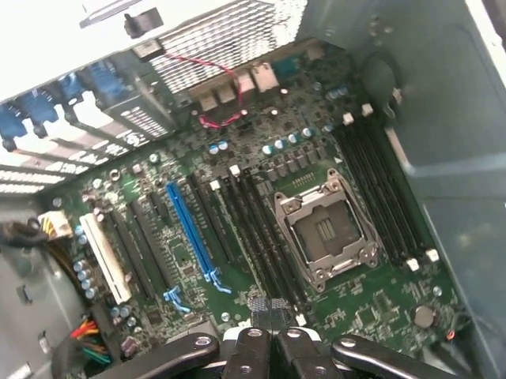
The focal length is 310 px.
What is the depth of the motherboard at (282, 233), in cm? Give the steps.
Real size ~ 31.3 cm
Endpoints: (108, 312), (405, 179)
Apparent size = sqrt((405 - 108)**2 + (312 - 179)**2) = 325 px
Distance = focal length * real size / apparent size = 310 * 31.3 / 325 = 29.9 cm
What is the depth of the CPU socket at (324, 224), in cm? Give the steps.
Real size ~ 8.4 cm
Endpoints: (309, 190), (346, 270)
Apparent size = sqrt((346 - 309)**2 + (270 - 190)**2) = 88 px
Distance = focal length * real size / apparent size = 310 * 8.4 / 88 = 29.6 cm
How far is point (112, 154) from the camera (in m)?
0.282
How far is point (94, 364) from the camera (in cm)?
26.8
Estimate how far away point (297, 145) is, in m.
0.302
